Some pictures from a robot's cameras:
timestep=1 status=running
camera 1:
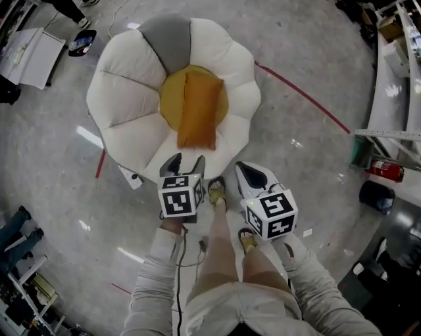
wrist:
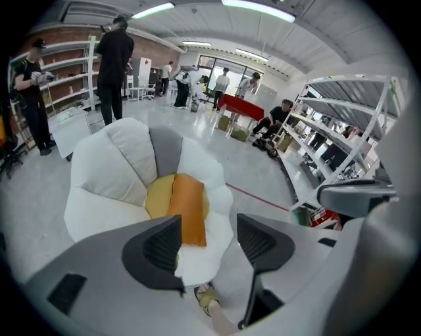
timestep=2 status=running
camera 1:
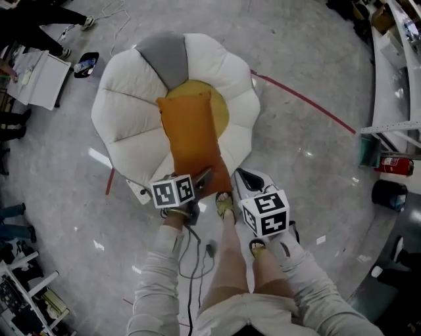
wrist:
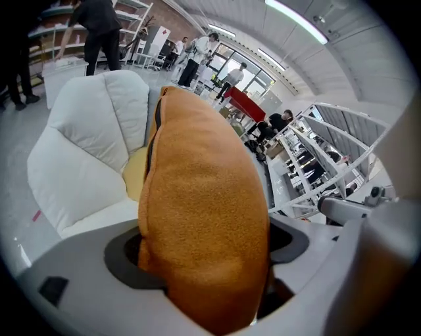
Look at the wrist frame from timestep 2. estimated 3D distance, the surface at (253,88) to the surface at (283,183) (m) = 4.85
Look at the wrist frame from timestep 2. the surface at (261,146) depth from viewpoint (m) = 2.33
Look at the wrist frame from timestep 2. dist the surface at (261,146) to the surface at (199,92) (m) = 2.23
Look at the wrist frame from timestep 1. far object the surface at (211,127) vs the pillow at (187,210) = surface at (211,127)
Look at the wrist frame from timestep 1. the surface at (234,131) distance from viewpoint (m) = 1.93
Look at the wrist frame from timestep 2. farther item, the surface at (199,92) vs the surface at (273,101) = surface at (273,101)
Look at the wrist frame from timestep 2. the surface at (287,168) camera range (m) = 1.65
